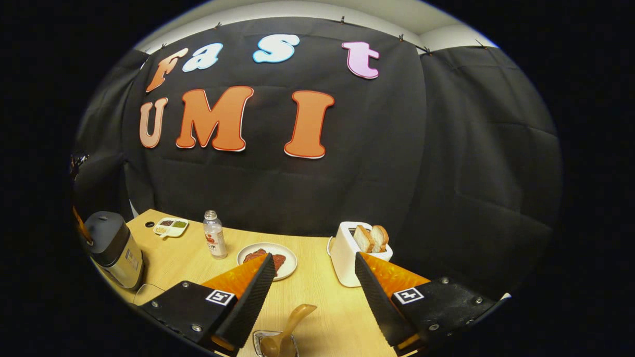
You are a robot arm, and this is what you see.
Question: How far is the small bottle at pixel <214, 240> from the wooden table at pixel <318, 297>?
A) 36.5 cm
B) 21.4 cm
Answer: A

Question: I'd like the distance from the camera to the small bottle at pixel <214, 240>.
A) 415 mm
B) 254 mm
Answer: A

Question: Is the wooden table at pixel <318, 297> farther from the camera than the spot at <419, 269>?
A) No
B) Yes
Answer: A

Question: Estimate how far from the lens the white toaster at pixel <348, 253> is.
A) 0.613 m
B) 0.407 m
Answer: B

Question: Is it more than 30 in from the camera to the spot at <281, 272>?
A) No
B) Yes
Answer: A

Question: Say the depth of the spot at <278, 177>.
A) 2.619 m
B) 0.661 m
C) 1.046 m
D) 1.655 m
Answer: B

